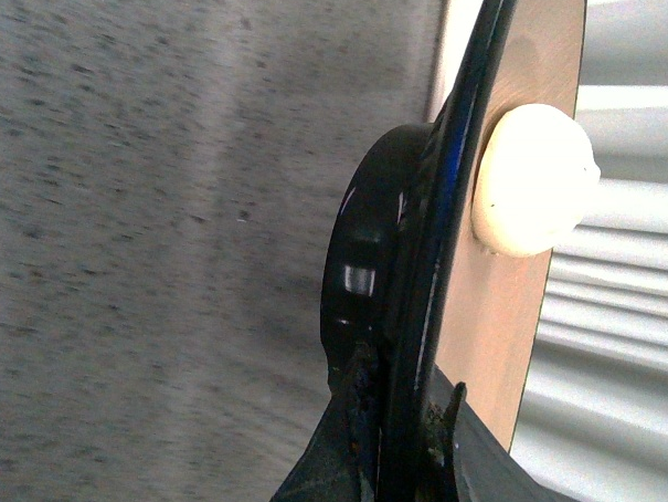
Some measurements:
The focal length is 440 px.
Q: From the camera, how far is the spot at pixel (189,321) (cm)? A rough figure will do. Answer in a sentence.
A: From the viewpoint of this photo, the spot at pixel (189,321) is 16cm away.
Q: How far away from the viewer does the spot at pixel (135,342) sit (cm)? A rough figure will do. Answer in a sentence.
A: The spot at pixel (135,342) appears at a camera distance of 14cm.
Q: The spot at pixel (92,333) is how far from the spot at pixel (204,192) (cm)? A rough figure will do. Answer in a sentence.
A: As the crow flies, the spot at pixel (204,192) to the spot at pixel (92,333) is 6cm.
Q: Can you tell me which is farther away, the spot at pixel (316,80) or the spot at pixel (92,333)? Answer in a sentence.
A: In terms of distance to the camera, between the spot at pixel (316,80) and the spot at pixel (92,333) the larger belongs to the spot at pixel (316,80).
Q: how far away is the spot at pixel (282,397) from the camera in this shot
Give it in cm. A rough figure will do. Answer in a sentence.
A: The spot at pixel (282,397) has a depth from the camera of 22cm.
